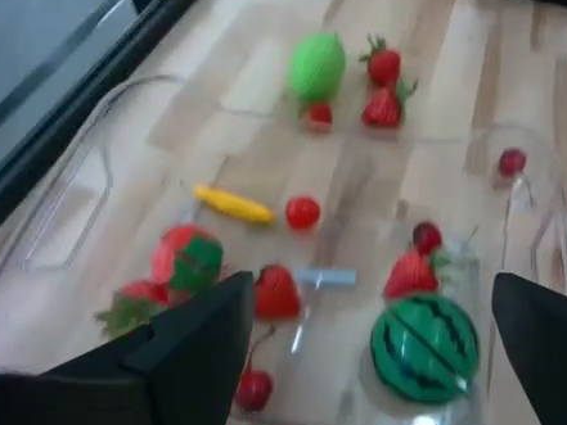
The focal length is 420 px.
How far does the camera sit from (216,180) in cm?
34.1

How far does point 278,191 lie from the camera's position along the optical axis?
332mm

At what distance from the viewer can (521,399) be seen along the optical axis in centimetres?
23.7

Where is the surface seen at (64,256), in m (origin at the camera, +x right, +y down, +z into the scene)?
(-0.153, 0.031, 0.315)

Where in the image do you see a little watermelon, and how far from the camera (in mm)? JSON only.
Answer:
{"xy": [424, 346], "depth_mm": 203}

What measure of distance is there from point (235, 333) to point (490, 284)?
24.4cm

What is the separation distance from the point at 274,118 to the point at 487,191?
0.631 feet

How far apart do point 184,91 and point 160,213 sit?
5.18 inches

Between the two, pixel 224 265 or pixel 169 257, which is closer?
pixel 169 257

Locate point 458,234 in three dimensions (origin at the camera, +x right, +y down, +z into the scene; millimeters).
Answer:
(132, 16, 300)

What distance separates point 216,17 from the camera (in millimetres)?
457

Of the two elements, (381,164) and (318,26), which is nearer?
(381,164)

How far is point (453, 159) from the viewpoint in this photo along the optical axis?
0.34 meters

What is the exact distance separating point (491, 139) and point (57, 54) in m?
1.91

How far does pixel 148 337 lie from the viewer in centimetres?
7.2

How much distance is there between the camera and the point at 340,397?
24.8cm

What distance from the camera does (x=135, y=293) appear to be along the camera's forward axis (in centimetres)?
25.9

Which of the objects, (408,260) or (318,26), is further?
(318,26)
